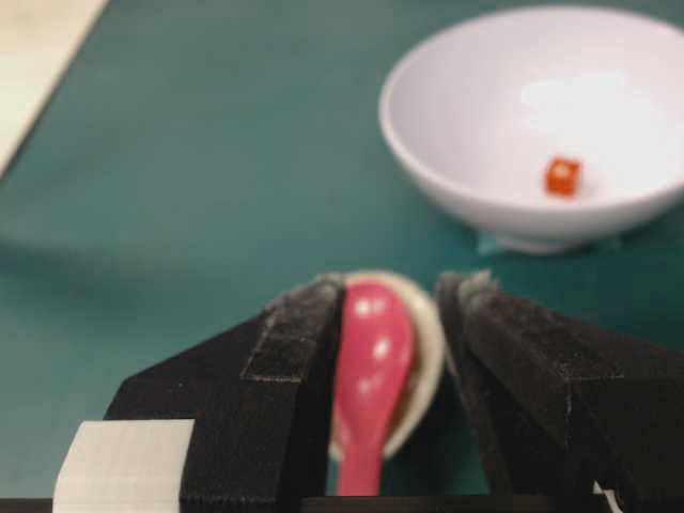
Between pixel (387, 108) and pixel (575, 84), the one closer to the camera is pixel (387, 108).
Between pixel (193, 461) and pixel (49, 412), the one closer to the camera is pixel (193, 461).
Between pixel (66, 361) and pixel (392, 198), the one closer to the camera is pixel (66, 361).
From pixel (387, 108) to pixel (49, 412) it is 20 cm.
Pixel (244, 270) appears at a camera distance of 35 cm.
